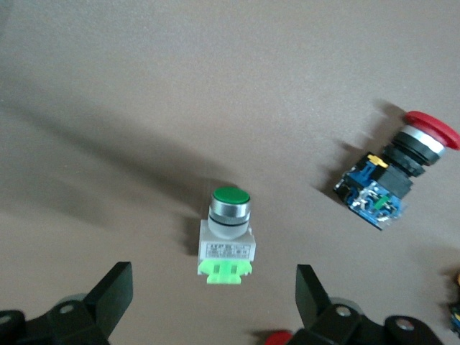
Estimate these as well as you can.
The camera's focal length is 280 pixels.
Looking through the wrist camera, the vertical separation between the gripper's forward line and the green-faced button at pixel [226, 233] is 23 millimeters up.
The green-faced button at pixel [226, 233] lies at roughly 180 millimeters from the camera.
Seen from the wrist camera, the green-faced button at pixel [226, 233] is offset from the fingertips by 7 millimeters right.
